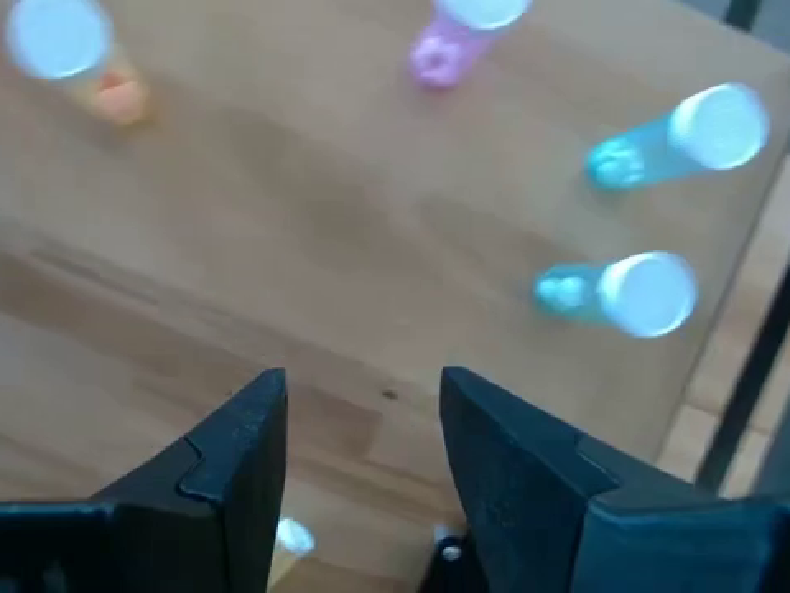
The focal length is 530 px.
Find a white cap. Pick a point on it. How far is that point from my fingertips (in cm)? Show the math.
Where the fingertips would meet: pixel (373, 388), depth ~ 10.9 cm
White cap: pixel (718, 122), depth ~ 16.6 cm
Ahead = object depth - fingertip depth = 16.6 - 10.9 = 5.7 cm
Right of the fingertips ~ 11.5 cm
Down from the fingertips ~ -7.4 cm
Straight-line distance = sqrt(ahead**2 + right**2 + down**2) = sqrt(5.7**2 + 11.5**2 + (-7.4)**2) = 14.8 cm
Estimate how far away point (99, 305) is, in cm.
36.8
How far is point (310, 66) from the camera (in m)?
0.227
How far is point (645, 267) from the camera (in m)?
0.166
